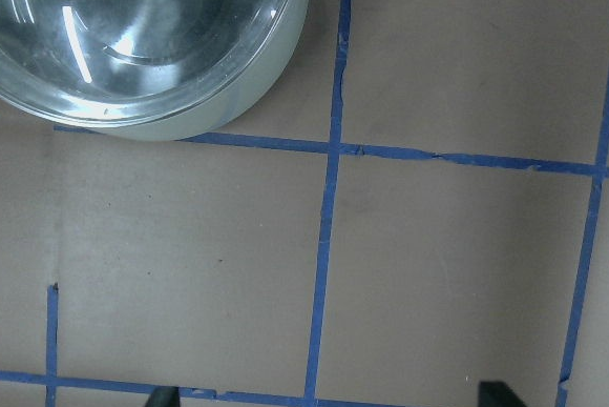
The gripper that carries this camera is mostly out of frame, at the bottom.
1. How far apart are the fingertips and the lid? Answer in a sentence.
The separation between the fingertips and the lid measures 13.2 inches.
